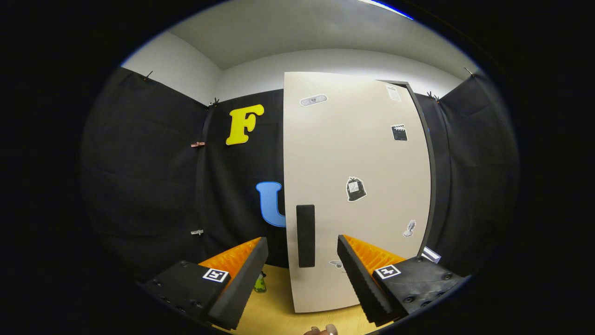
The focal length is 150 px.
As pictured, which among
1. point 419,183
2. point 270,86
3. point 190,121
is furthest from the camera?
point 270,86

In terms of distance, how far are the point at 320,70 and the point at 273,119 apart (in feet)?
2.178

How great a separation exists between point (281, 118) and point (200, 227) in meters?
0.977

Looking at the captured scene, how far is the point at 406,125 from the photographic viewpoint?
27.1 centimetres

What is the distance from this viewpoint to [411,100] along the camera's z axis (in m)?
0.278

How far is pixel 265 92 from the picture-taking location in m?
0.933

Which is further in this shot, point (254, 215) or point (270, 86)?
point (270, 86)

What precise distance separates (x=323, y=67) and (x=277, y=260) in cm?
163.8

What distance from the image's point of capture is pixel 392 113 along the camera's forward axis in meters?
0.271

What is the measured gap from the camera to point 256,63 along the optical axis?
1.136m

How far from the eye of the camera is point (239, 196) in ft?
2.753

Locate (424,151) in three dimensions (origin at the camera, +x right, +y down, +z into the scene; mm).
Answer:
(291, -60, 269)

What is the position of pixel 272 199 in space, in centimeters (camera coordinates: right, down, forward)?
(-15.9, 16.4, 81.0)

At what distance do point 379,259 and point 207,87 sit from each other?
77.42 inches

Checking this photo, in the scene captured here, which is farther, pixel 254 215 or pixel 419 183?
pixel 254 215

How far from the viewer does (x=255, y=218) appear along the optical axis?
80.8 centimetres

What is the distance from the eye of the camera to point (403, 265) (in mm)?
63

